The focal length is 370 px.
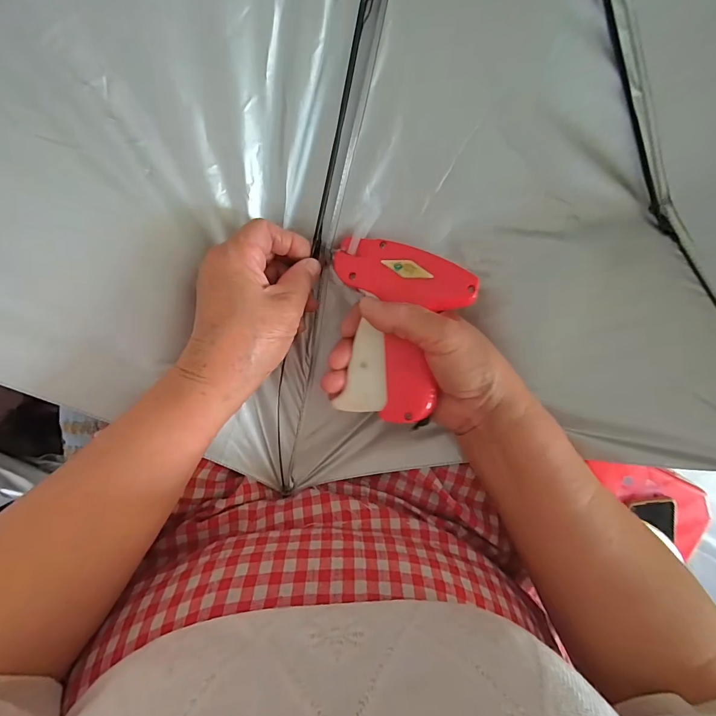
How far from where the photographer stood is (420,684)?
14.1cm

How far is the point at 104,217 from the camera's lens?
23.2 cm

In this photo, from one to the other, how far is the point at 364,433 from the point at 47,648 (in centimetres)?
21.4

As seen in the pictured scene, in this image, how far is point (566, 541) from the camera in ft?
0.734

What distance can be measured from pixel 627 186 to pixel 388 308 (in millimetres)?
196

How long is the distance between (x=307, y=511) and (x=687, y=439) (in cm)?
26.2

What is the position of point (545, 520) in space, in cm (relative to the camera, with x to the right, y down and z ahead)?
(11.8, 10.2, 23.0)

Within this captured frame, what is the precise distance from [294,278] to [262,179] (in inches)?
3.07

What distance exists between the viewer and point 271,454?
0.291m

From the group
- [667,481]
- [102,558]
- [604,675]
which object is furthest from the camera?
[667,481]

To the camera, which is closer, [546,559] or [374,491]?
[546,559]

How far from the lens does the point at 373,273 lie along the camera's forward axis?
10.09 inches

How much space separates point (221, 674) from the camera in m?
0.143

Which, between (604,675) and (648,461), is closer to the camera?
(604,675)

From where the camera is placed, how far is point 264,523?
263mm

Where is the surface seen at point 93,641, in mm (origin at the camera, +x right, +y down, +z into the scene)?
(-144, 155, 199)

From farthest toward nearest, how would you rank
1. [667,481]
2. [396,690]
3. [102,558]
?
[667,481], [102,558], [396,690]

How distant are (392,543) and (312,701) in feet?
0.366

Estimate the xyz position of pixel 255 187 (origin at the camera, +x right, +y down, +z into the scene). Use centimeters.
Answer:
(-7.3, -12.2, 26.1)

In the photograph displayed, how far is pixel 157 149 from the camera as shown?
0.770ft

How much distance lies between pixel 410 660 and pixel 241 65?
333 mm

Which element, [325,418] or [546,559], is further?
[325,418]

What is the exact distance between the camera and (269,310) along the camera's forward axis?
0.724 feet
